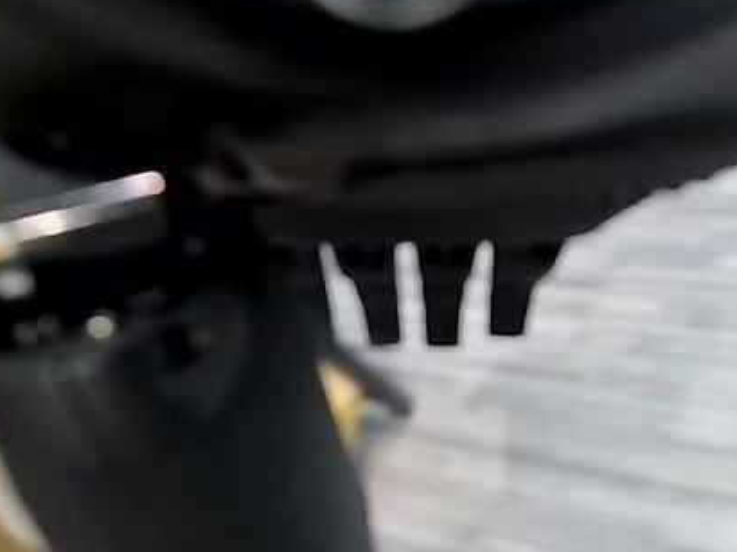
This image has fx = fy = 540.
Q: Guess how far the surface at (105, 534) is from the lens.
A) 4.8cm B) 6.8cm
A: B)
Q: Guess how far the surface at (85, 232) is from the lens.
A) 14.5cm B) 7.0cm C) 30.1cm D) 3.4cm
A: B)
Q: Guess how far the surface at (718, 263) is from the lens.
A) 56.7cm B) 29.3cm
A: A)
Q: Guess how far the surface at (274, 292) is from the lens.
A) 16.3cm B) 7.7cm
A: B)
